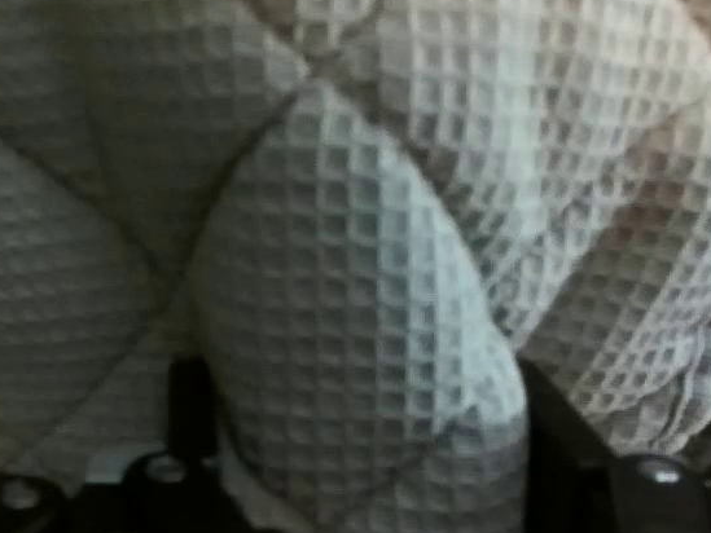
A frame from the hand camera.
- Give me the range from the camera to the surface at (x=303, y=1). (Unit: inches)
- I'd say 4.9 inches.
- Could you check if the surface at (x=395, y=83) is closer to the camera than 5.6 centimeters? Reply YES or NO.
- NO
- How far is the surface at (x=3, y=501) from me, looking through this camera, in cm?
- I'd estimate 10.7 centimeters.
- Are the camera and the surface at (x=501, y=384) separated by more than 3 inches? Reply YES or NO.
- YES
